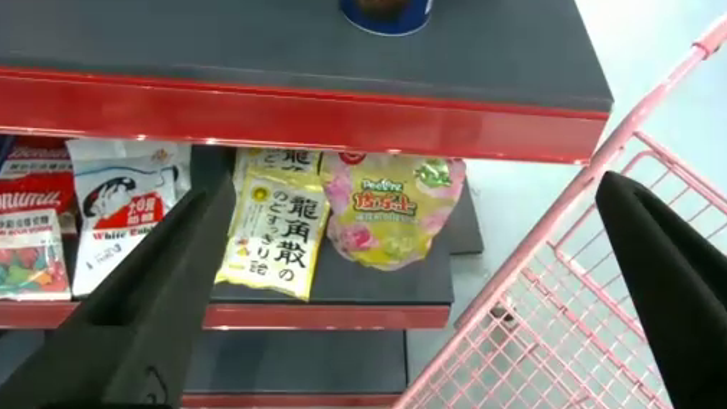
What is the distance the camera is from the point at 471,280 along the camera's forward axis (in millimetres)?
1291

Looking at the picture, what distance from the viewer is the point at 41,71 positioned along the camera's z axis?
0.272 metres

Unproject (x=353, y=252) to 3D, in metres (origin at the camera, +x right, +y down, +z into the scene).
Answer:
(-0.013, 0.067, 0.657)

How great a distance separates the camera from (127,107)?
28.4 centimetres

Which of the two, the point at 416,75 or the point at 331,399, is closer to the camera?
the point at 416,75

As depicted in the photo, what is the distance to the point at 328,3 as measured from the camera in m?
0.329

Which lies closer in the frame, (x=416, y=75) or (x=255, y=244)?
(x=416, y=75)

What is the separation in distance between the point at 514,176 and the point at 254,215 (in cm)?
102.8

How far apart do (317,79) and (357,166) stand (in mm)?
284

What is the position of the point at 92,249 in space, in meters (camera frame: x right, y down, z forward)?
(-0.355, 0.060, 0.631)

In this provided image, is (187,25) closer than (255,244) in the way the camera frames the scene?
Yes

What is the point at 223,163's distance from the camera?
741 mm

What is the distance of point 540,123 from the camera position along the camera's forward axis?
307 millimetres

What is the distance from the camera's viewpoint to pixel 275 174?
0.713 meters

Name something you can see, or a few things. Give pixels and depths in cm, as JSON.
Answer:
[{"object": "snack packets", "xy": [278, 234], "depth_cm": 66.7}]

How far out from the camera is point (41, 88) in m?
0.275

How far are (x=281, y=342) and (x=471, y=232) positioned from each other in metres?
0.585

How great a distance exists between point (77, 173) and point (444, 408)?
33.05 inches
